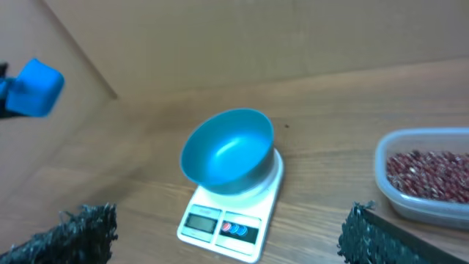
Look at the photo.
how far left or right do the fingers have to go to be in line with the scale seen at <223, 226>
1.5 cm to the left
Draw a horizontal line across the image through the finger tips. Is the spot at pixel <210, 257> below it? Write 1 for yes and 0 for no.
1
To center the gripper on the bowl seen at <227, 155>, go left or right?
Left
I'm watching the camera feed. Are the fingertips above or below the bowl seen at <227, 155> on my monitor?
Below
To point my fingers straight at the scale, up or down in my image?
Down
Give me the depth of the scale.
About 38.0 cm
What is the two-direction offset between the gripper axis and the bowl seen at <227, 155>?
1.2 cm to the left, 16.5 cm down
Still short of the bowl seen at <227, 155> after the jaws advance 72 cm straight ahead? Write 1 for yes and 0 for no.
0
